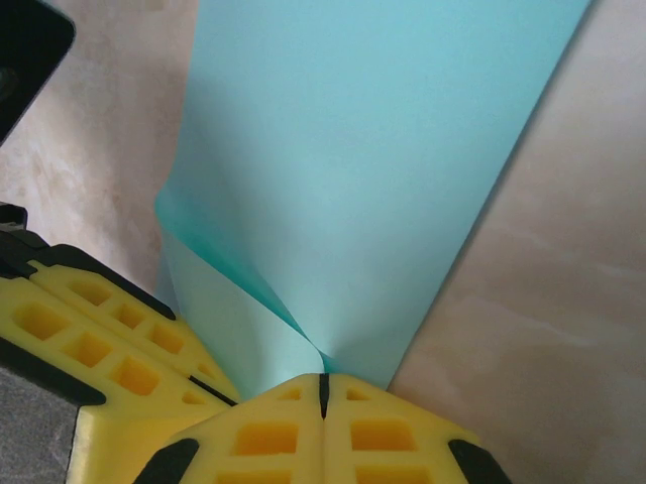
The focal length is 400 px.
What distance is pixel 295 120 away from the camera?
94 millimetres

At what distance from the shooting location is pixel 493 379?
0.074 metres

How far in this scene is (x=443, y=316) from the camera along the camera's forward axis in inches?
3.07

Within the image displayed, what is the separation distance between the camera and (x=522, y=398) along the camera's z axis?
71 millimetres

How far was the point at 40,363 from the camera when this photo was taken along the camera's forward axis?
7.7 centimetres

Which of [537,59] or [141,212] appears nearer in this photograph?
[537,59]

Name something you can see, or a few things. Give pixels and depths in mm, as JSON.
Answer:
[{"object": "sheet", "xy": [373, 151], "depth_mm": 82}]

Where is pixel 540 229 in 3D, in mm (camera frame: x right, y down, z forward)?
(36, -3, 65)

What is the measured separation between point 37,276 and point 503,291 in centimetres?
10.8

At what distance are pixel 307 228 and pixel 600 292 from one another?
60mm

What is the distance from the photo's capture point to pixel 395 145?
79 mm

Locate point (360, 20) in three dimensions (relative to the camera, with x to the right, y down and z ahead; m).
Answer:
(0.008, -0.046, 0.079)

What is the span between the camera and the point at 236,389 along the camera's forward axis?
124 millimetres

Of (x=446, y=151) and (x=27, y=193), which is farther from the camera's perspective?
(x=27, y=193)

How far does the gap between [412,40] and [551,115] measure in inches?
1.13

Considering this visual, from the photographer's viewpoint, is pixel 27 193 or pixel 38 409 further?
pixel 27 193

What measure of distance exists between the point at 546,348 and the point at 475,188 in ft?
0.098

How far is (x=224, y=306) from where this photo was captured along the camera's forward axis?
0.124 meters
